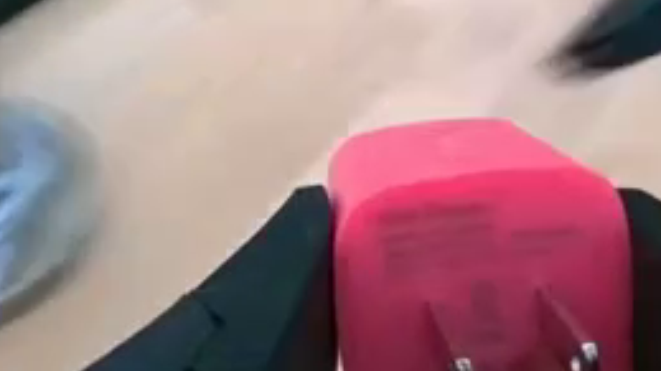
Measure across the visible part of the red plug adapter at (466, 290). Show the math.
Actual size ~ 3.3 cm
Opposite edges: (337, 300), (629, 278)
Size in pixels = sqrt((629 - 337)**2 + (300 - 278)**2) = 293 px
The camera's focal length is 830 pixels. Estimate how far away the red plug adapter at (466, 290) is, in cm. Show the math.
Distance from the camera = focal length * actual size / size in pixels = 830 * 3.3 / 293 = 9.3 cm
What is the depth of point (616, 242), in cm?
9.2
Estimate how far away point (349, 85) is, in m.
0.393
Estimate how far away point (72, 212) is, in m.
0.301
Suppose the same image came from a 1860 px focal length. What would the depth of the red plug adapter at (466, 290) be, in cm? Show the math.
Distance from the camera = focal length * actual size / size in pixels = 1860 * 3.3 / 293 = 20.9 cm
